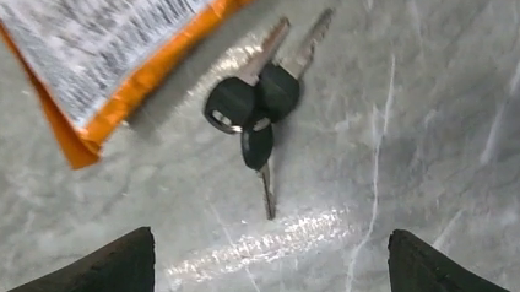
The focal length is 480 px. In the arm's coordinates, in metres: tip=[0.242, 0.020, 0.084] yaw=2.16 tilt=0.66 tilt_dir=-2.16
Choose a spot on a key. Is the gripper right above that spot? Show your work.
Key: at (232, 101)
Spot straight below the gripper: (326, 176)
Offset right in the picture ≈ -0.037 m
Offset up in the picture ≈ 0.034 m
Picture right, in the arm's axes = (cos(yaw), sin(yaw)) = (cos(2.16), sin(2.16)) = (-0.556, 0.831)
Picture up, in the arm's axes = (-sin(yaw), cos(yaw)) = (-0.831, -0.556)
Move = offset right * picture right + offset up * picture up = -0.037 * (-0.556, 0.831) + 0.034 * (-0.831, -0.556) = (-0.008, -0.050) m
Target = tip + move = (0.242, 0.020) + (-0.008, -0.050) = (0.234, -0.030) m
Distance to move = sqrt((-0.008)^2 + (-0.050)^2) = 0.051 m
Lined up (within 0.02 m)? 0.051 >= 0.02, so no
